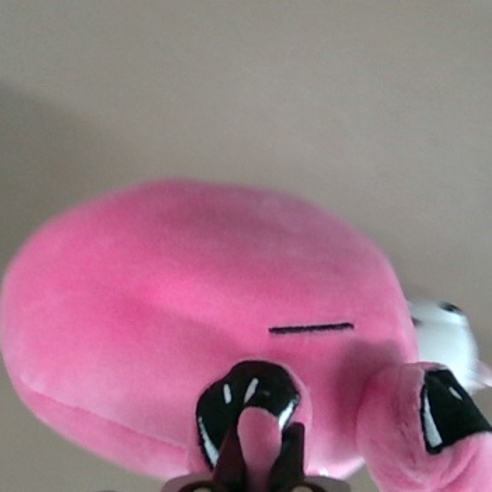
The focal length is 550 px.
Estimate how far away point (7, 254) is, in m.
0.479
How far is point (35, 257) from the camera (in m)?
0.210
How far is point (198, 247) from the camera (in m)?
0.209
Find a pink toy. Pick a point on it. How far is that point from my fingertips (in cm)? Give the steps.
Where the fingertips would meet: at (264, 473), depth ~ 16.4 cm
Pink toy: at (146, 300), depth ~ 20.1 cm
Forward = object depth - fingertip depth = 20.1 - 16.4 = 3.7 cm
Right of the fingertips ~ -4.6 cm
Down from the fingertips ~ -5.0 cm
Distance = sqrt(forward**2 + right**2 + down**2) = sqrt(3.7**2 + (-4.6)**2 + (-5.0)**2) = 7.7 cm
